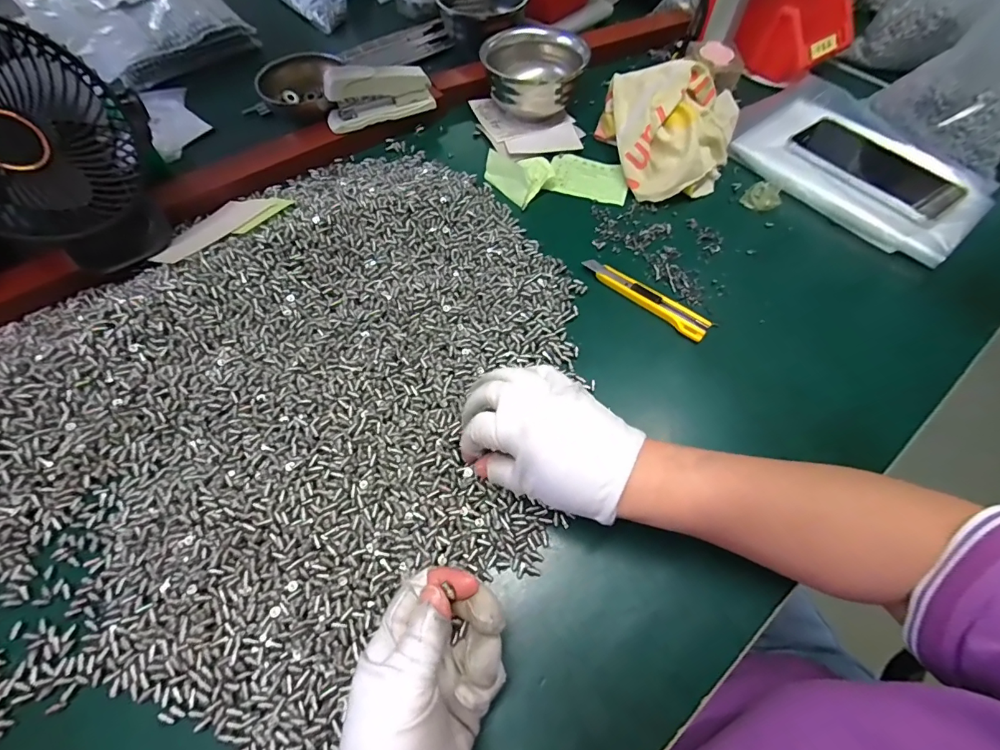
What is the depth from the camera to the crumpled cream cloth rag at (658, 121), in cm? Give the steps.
Opposite edges: (595, 128), (735, 127)
Real span across the line of sight ~ 15.4 cm
Span in pixels = sqrt((735 - 595)**2 + (128 - 127)**2) = 140 px
Focal length ~ 440 px
Depth = focal length * real span / span in pixels = 440 * 15.4 / 140 = 48.4 cm
